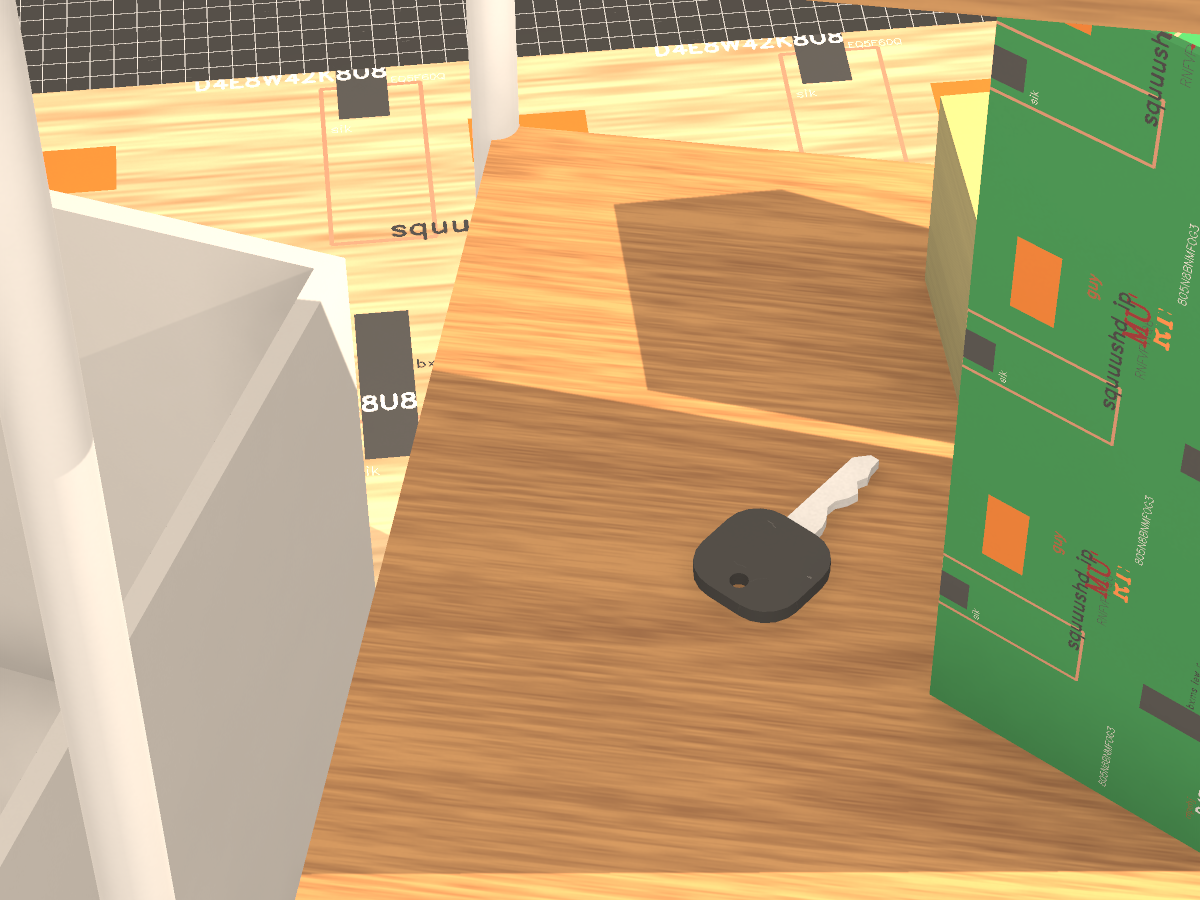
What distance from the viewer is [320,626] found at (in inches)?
37.14

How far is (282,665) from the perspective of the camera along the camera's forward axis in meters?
0.918

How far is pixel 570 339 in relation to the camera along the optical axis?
2.388 feet

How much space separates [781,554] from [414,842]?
10.1 cm

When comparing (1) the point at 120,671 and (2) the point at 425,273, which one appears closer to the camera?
(1) the point at 120,671

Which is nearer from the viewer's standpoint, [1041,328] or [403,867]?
[1041,328]

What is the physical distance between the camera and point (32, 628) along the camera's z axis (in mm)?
1051

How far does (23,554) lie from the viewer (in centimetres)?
102.3

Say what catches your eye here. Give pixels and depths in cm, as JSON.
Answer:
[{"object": "key", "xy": [776, 551], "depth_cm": 68.0}]

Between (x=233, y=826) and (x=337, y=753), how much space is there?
10.53 inches

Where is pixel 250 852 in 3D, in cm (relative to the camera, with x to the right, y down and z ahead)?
(-9.8, 11.3, 92.9)

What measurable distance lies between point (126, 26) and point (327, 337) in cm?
161.2

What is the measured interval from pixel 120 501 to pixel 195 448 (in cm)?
4.3

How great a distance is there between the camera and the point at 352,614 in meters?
0.971

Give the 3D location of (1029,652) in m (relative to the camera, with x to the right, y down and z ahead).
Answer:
(0.082, 0.039, 0.627)

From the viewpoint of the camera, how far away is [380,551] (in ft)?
3.639

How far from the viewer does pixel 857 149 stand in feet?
4.085
